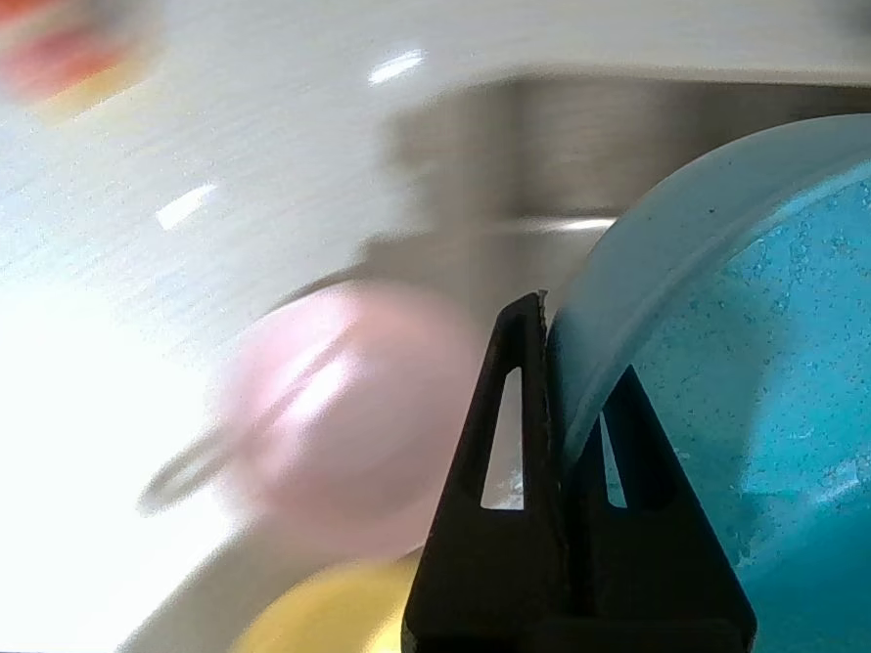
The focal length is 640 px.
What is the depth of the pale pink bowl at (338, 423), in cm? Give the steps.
Actual size ≈ 13.3 cm
Opposite edges: (302, 537), (385, 283)
Size in the image = √((385 - 302)² + (537 - 283)²) = 267 px
Distance from the camera = focal length · actual size / size in the image = 640 · 13.3 / 267 = 31.9 cm
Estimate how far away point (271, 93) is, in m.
0.348
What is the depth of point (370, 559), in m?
0.307
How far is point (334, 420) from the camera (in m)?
0.320
